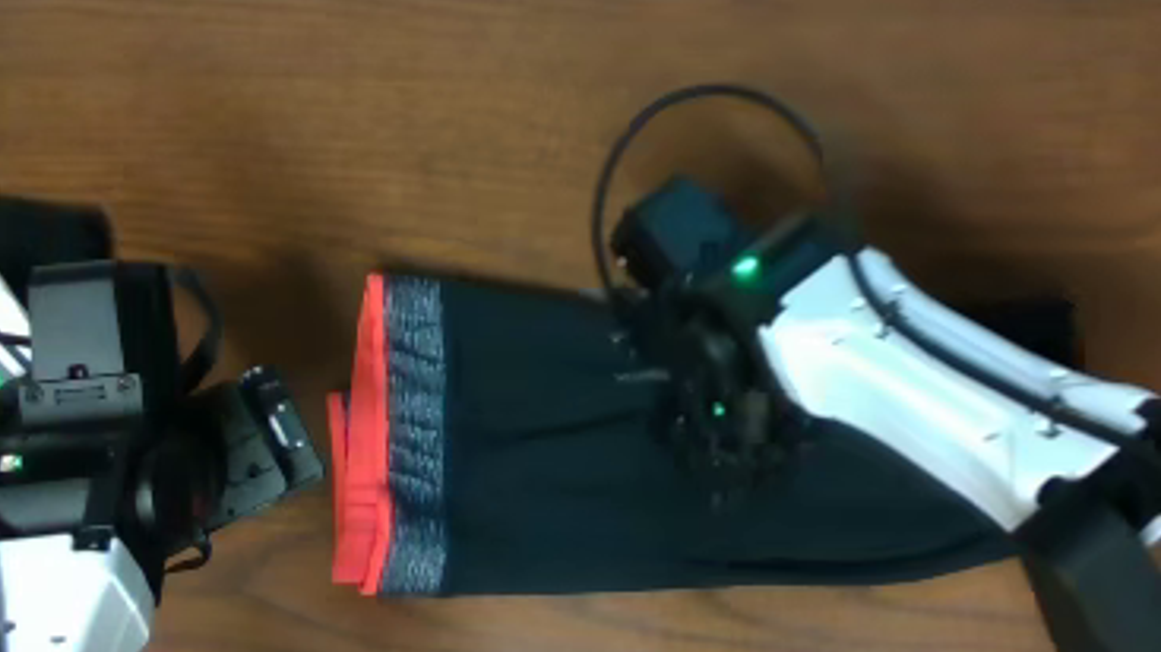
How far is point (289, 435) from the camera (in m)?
0.748
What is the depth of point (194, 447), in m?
0.678
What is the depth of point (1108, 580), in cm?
46.8
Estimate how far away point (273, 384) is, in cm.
75.4
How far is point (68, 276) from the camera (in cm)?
60.1
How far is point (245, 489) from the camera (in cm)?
72.5
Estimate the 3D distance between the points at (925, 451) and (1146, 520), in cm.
9.3
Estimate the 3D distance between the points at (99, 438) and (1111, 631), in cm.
37.4
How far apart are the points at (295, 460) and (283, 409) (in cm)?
2.7
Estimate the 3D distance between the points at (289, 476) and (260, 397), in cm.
4.4
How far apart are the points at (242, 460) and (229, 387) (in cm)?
3.7
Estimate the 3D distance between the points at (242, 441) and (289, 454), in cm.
3.0
